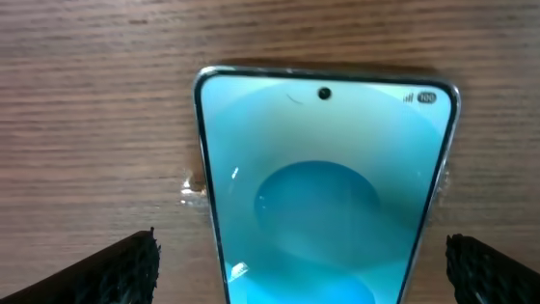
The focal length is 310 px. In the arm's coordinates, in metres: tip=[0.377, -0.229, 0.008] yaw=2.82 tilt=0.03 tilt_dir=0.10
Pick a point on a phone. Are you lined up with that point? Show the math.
Phone: at (323, 197)
Where the gripper would land: (307, 227)
Error right in the picture: about 0.005 m
Error up in the picture: about 0.012 m
Picture right, in the arm's axes = (cos(yaw), sin(yaw)) = (cos(2.82), sin(2.82)) = (-0.949, 0.316)
Picture up, in the arm's axes = (-sin(yaw), cos(yaw)) = (-0.316, -0.949)
Move = error right * picture right + error up * picture up = 0.005 * (-0.949, 0.316) + 0.012 * (-0.316, -0.949) = (-0.009, -0.010) m
Goal = tip + move = (0.377, -0.229) + (-0.009, -0.010) = (0.368, -0.239) m
Length of the move = sqrt((-0.009)^2 + (-0.010)^2) = 0.013 m
Lined up (within 0.02 m)? 0.013 < 0.02, so yes
